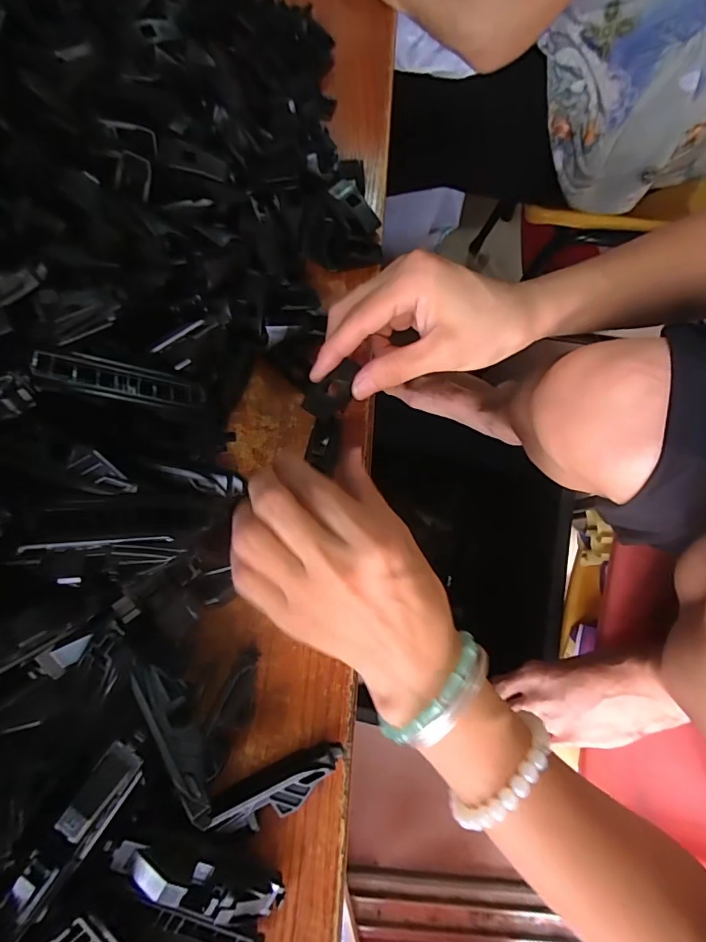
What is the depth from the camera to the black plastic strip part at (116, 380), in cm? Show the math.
Opposite edges: (29, 365), (202, 394)
Real size across the view ≈ 8.8 cm
Apparent size = sqrt((202 - 29)^2 + (394 - 365)^2) = 175 px
Focal length ≈ 450 px
Depth = focal length * real size / apparent size = 450 * 8.8 / 175 = 22.6 cm
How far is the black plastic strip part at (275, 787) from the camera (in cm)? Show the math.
Opposite edges: (208, 826), (343, 756)
Real size across the view ≈ 7.4 cm
Apparent size = sqrt((343 - 208)^2 + (826 - 756)^2) = 152 px
Depth = focal length * real size / apparent size = 450 * 7.4 / 152 = 21.9 cm
